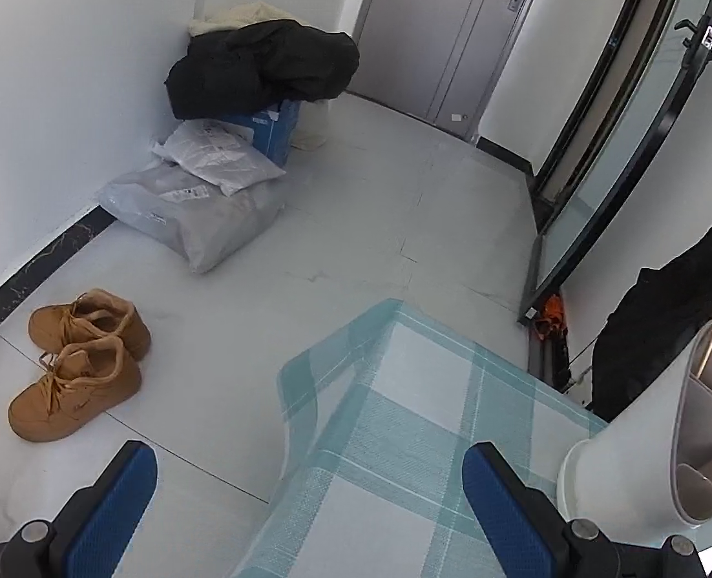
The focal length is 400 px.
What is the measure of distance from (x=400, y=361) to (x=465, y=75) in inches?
87.26

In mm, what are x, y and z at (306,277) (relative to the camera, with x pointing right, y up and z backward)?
(-119, 29, -962)

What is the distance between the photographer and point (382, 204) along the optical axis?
4.367 ft

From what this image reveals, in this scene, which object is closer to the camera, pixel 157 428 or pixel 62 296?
pixel 157 428

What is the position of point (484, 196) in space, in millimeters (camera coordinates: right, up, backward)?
(581, 422, -1698)

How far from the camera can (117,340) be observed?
1.864 ft

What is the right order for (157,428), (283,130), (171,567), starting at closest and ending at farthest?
1. (171,567)
2. (157,428)
3. (283,130)

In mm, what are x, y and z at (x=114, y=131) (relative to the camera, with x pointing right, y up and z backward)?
(-548, 394, -762)

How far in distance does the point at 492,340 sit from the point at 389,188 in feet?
2.265

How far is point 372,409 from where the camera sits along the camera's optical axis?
0.261 meters

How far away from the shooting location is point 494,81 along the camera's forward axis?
195.9 cm

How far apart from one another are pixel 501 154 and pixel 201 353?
211.4cm

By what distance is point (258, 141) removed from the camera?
105.7cm

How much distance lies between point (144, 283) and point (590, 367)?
104.4cm

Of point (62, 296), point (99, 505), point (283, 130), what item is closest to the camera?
point (99, 505)

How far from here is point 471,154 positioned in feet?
6.867

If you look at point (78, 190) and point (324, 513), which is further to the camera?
point (78, 190)

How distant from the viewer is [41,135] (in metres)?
0.554

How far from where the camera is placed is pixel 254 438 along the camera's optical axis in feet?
2.103

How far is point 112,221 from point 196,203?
0.878ft

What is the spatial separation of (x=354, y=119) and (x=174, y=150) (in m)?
1.178

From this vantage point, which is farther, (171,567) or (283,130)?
(283,130)

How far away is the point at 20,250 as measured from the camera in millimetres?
613
